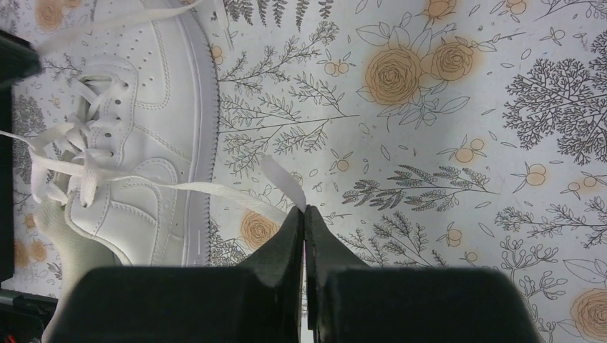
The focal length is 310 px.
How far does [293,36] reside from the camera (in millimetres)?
249

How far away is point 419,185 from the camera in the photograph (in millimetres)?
235

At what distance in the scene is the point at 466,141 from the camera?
0.22 m

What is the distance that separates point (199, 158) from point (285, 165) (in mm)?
72

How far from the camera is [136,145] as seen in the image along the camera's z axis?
8.91 inches

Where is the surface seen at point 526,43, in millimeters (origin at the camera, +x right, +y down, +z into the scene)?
(145, -86, 201)

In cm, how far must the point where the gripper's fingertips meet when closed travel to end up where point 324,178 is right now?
11.0

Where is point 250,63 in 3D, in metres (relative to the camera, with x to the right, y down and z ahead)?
(-0.047, -0.095, 0.263)

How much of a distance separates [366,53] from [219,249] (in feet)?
0.72

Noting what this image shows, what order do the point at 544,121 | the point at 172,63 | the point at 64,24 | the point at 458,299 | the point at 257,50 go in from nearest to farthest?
the point at 458,299
the point at 544,121
the point at 172,63
the point at 257,50
the point at 64,24

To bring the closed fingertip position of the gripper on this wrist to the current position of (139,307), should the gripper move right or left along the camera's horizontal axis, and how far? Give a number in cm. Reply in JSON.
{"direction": "left", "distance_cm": 1.6}

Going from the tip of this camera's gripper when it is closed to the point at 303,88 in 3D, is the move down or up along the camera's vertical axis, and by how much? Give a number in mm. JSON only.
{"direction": "up", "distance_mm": 88}

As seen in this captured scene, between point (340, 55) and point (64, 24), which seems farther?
point (64, 24)

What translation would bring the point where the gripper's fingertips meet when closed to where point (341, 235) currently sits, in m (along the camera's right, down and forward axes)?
(0.030, 0.032, 0.110)

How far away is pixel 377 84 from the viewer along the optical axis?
23.4cm

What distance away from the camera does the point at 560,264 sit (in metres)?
0.21

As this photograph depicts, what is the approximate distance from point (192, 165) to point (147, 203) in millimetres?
46

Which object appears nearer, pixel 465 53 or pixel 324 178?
pixel 465 53

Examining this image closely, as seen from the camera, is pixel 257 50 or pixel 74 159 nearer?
pixel 74 159

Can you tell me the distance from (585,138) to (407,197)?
118 mm

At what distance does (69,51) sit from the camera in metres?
0.33

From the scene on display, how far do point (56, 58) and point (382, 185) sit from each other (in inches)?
14.55

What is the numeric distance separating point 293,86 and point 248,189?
0.10 m

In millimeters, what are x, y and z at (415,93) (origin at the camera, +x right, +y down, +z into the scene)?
(80, -60, 226)

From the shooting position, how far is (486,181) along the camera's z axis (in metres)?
0.22

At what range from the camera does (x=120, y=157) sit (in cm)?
22.0

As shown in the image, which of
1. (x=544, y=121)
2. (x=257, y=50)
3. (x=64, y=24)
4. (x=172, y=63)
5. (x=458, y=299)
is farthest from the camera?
(x=64, y=24)
